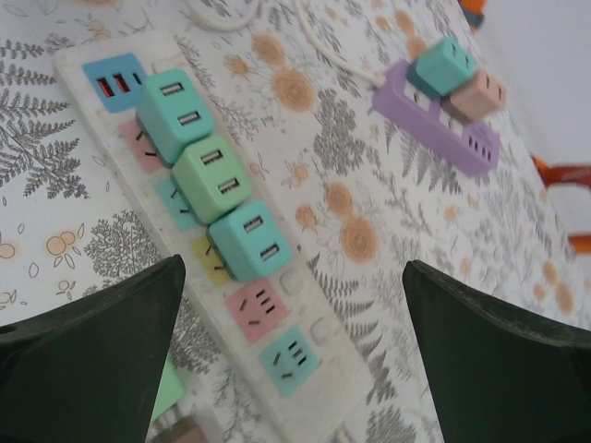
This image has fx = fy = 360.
how much left or right till im lined up with the purple strip From here, 0.175 meters to the right.
tool tip to the teal cube seen at (443, 65), distance please My estimate: 0.276 meters.
How far away is the pink cube seen at (476, 97) from the hand's fingertips? Something like 0.295 meters.
Quick check: fingertips to the purple strip, along the approach axis, how far? 0.226 meters in the pointing direction.
